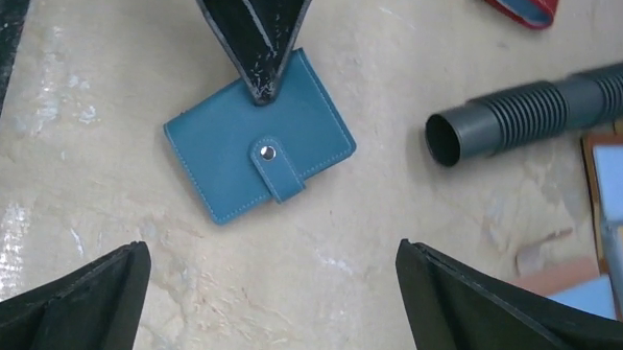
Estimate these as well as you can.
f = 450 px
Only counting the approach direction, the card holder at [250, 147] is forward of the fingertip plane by 13.1 cm.
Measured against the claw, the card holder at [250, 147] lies left.
